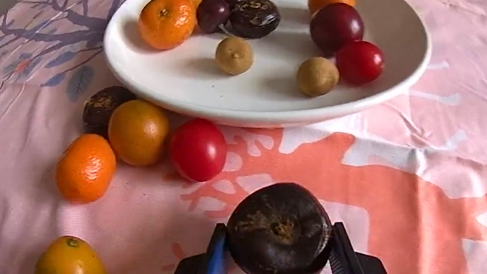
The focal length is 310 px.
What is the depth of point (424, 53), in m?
0.183
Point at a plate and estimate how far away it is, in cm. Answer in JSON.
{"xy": [182, 80], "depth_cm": 19.5}
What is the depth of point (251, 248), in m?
0.104
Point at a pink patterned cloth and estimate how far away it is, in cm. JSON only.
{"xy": [477, 181], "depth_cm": 16.1}
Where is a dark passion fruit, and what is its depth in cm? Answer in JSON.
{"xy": [279, 230], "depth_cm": 10.7}
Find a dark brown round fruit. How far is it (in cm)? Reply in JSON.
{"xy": [254, 18], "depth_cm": 21.5}
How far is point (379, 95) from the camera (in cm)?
15.2
